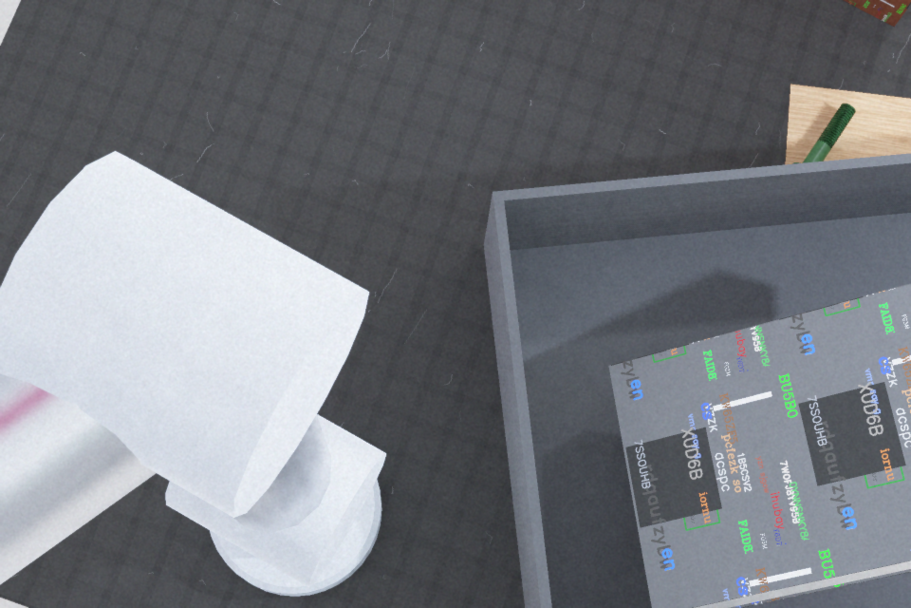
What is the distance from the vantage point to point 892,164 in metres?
0.972

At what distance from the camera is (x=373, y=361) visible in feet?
3.460

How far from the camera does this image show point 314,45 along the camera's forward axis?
110.9 centimetres

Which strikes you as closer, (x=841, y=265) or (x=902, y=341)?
(x=902, y=341)

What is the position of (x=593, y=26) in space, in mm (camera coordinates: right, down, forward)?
(100, -201, 1119)

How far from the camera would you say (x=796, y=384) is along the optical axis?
936 mm

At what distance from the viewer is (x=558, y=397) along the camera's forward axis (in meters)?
1.049

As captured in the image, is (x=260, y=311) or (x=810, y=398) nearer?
(x=260, y=311)

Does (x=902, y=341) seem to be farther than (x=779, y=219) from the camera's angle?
No

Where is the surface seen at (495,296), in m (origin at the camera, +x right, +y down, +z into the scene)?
(0.026, -0.005, 1.013)

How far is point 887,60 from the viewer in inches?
44.05

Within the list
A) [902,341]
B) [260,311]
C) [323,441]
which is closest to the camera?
[260,311]

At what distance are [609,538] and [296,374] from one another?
23.48 inches

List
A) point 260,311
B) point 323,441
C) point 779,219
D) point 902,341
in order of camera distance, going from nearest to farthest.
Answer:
point 260,311, point 323,441, point 902,341, point 779,219

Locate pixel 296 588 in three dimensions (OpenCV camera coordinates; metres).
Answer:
(-0.101, 0.181, 0.983)

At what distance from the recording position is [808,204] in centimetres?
104.0

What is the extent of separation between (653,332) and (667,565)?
19.1cm

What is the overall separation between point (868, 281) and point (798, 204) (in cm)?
8.5

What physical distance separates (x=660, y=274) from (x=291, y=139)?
0.276m

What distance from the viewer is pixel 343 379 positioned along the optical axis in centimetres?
105.1

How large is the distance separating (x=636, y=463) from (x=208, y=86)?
40.9 centimetres

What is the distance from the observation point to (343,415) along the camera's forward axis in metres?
1.045

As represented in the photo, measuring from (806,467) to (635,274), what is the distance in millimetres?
212
